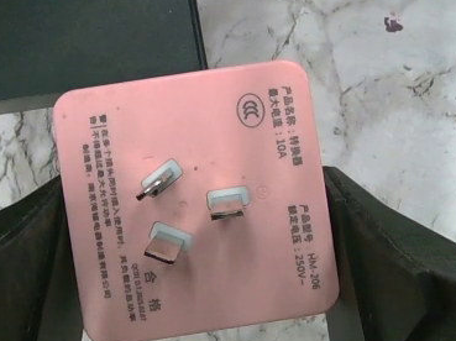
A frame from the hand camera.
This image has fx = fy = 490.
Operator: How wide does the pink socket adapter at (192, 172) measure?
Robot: 2.3 inches
